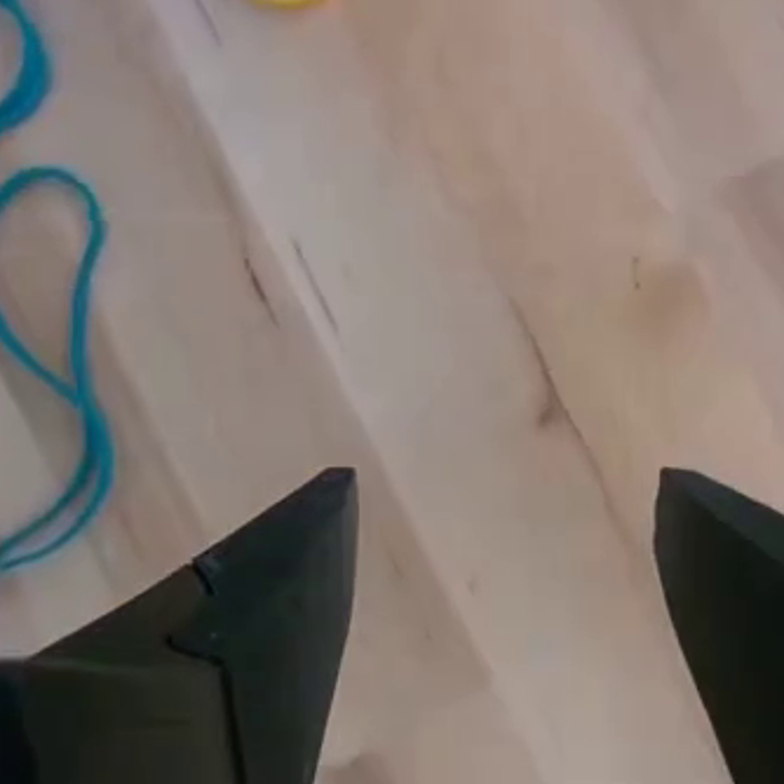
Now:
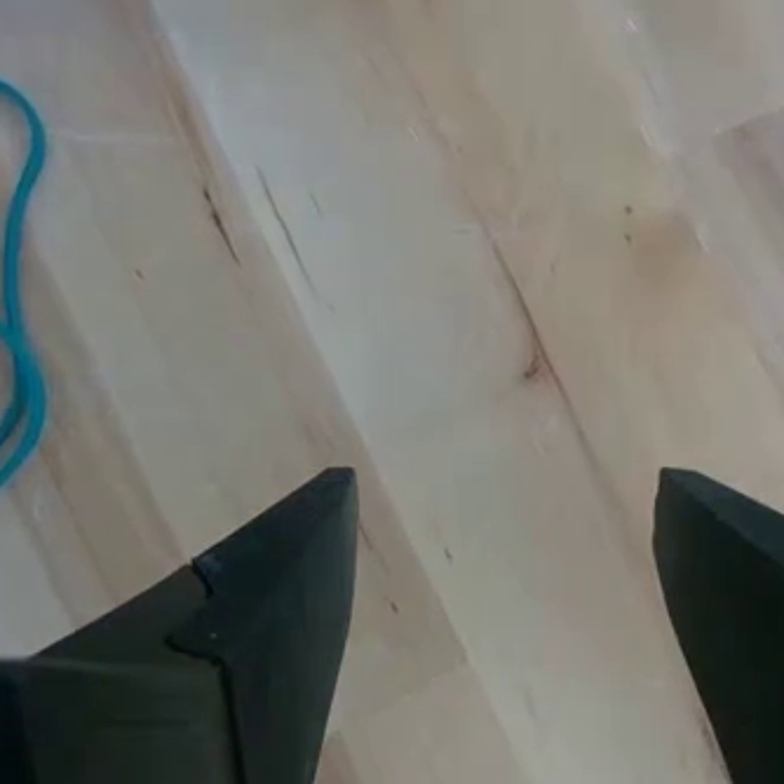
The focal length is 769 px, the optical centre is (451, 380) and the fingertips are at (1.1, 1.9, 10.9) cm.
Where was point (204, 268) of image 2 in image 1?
[246, 331]
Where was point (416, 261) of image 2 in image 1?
[438, 319]
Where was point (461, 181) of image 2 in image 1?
[477, 243]
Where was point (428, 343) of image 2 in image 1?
[450, 393]
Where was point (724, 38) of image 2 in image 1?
[726, 90]
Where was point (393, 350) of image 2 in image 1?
[418, 401]
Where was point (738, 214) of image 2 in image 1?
[741, 259]
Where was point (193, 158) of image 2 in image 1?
[233, 229]
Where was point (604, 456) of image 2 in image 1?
[615, 490]
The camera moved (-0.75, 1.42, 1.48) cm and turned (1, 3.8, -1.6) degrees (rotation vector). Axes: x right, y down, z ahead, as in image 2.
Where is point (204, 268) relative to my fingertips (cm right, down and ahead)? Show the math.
Same point in image 1: (246, 331)
Lens distortion: small
With the camera's turn undone = (246, 331) rotated by (-1, -3.8, 1.6) degrees = (192, 337)
Shift in y = 337 - 268 = 69 px
Pixels from centre = 337 - 380 = -43 px
Depth = (focal length * move down - pixels from centre * move ahead) / shift = (769 * 1.42 - (-43) * 1.48) / 69 = (1091.98 - (-63.64)) / 69 = 1155.62 / 69 = 16.7 cm
Right of the camera = (x - centre x) * depth / focal length = (204 - 451) * 16.7 / 769 = -5.4 cm
Down from the camera = (y - centre y) * depth / focal length = (268 - 380) * 16.7 / 769 = -2.4 cm
From the fingertips = (right, down, depth) - fingertips = (-5.4, -2.4, 16.7) - (1.1, 1.9, 10.9) = (-6.5, -4.3, 5.8) cm
Is that point where the fingertips would close? no
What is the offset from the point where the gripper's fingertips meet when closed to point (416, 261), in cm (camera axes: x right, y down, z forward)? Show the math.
Same point in image 1: (438, 319)
Lens distortion: small
With the camera's turn undone = (438, 319) rotated by (-1, -3.8, 1.6) degrees = (388, 331)
Shift in y = 331 - 261 = 70 px
Pixels from centre = 331 - 380 = -49 px
Depth = (focal length * move down - pixels from centre * move ahead) / shift = (769 * 1.42 - (-49) * 1.48) / 70 = (1091.98 - (-72.52)) / 70 = 1164.5 / 70 = 16.6 cm
Right of the camera = (x - centre x) * depth / focal length = (416 - 451) * 16.6 / 769 = -0.8 cm
Down from the camera = (y - centre y) * depth / focal length = (261 - 380) * 16.6 / 769 = -2.6 cm
From the fingertips = (right, down, depth) - fingertips = (-0.8, -2.6, 16.6) - (1.1, 1.9, 10.9) = (-1.9, -4.5, 5.7) cm
Is that point where the fingertips would close? no
